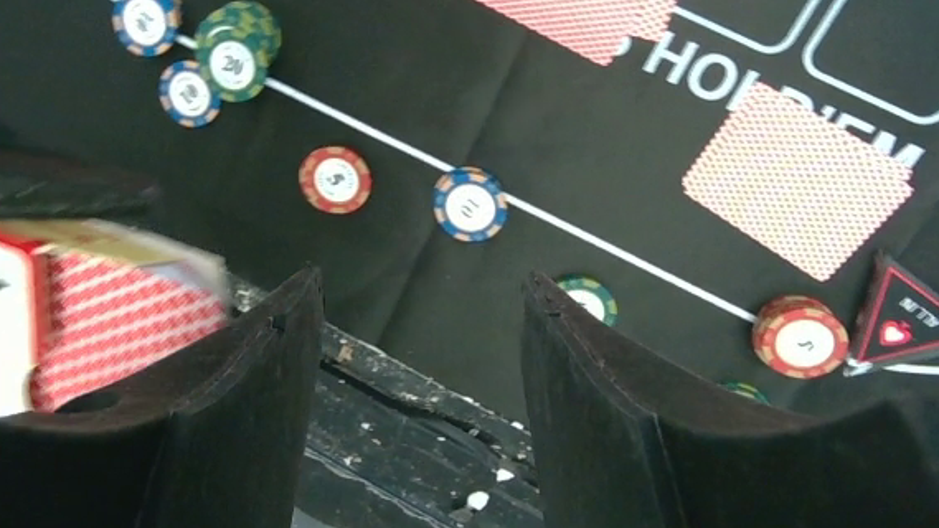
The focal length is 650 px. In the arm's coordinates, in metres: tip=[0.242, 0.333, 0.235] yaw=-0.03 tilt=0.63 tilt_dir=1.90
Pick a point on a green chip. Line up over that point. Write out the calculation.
Green chip: pixel (594, 294)
Where the gripper would land: (522, 131)
Gap right in the image ≈ 0.046 m
Gap up in the image ≈ -0.089 m
Image right, in the arm's axes = (cos(yaw), sin(yaw)) = (cos(-0.03), sin(-0.03)) = (1.000, -0.030)
Image up, in the arm's axes = (-sin(yaw), cos(yaw)) = (0.030, 1.000)
Move = gap right × image right + gap up × image up = 0.046 × (1.000, -0.030) + (-0.089) × (0.030, 1.000) = (0.043, -0.090) m
New position = tip + move = (0.242, 0.333) + (0.043, -0.090) = (0.285, 0.243) m
Distance to move = √(0.043² + (-0.090)²) = 0.100 m
Lined up before the move (within 0.02 m)? 0.100 ≥ 0.02, so no
